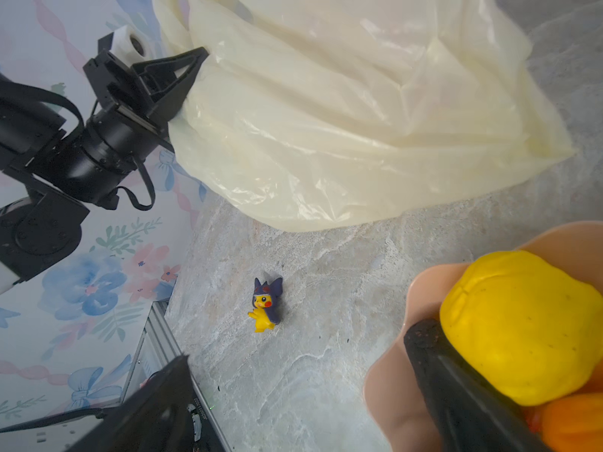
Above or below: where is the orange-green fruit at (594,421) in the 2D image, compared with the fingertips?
below
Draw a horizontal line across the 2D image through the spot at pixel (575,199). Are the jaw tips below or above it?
below
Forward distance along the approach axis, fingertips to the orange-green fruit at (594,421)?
0.5 cm
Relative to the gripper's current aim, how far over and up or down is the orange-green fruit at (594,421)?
13.6 cm to the right, 4.3 cm down
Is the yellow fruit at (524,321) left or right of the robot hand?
right
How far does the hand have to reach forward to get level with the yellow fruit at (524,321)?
3.0 cm
